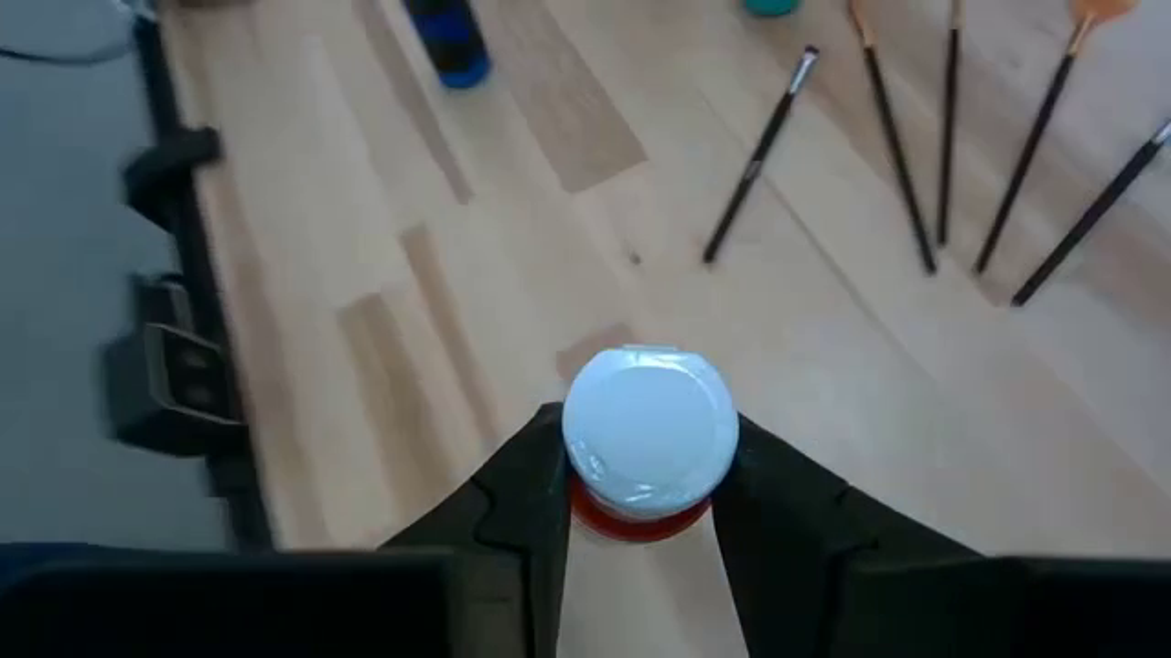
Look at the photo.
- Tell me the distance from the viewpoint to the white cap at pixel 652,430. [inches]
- Looks like 3.6 in.
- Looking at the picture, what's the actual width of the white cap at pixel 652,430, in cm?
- Maybe 2.7 cm.
